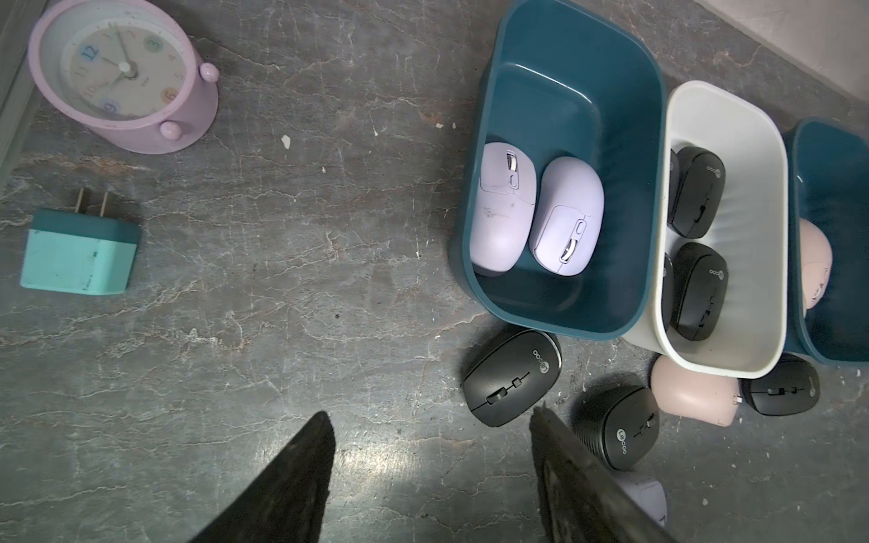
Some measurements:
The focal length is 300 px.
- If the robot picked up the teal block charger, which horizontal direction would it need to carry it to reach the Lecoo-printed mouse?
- right
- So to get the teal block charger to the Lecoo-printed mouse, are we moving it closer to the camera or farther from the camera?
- farther
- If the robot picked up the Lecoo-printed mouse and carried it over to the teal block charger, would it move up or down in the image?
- up
